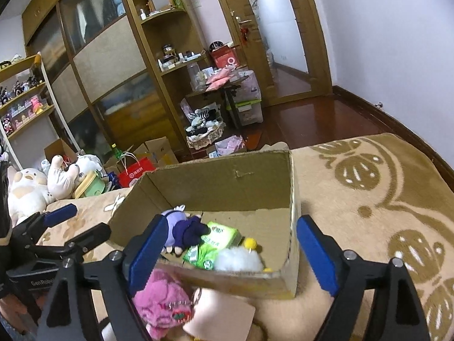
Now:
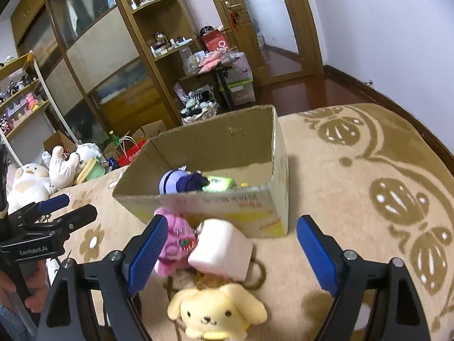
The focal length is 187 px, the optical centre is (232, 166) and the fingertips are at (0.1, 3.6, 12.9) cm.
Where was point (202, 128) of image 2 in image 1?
[205, 167]
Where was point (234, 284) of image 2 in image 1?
out of view
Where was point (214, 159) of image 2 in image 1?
[217, 200]
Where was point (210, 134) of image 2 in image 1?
[214, 174]
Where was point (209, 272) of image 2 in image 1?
[205, 340]
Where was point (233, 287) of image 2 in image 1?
out of view
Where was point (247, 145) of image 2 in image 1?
[254, 189]
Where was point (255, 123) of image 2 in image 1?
[266, 168]
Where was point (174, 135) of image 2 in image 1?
[173, 171]
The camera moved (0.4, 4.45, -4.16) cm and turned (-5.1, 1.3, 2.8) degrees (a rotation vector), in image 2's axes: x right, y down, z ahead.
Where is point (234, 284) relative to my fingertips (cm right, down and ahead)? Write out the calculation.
In image 1: out of view, so can't triangulate
Depth by eye ≈ 17.2 cm
Right of the camera ≈ 0.2 cm
Down from the camera ≈ 12.7 cm
Offset = (right, down, depth) − fingertips = (0.2, 12.7, 17.2) − (0.1, 3.6, 12.9) = (0.1, 9.1, 4.3) cm
Would the fingertips close on that exact spot? no
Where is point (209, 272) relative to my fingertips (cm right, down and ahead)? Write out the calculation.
In image 1: (205, 340)
Lens distortion: too large to triangulate
Depth by eye ≈ 18.4 cm
Right of the camera ≈ -2.6 cm
Down from the camera ≈ 11.9 cm
Offset = (right, down, depth) − fingertips = (-2.6, 11.9, 18.4) − (0.1, 3.6, 12.9) = (-2.7, 8.3, 5.5) cm
Would the fingertips close on that exact spot? no
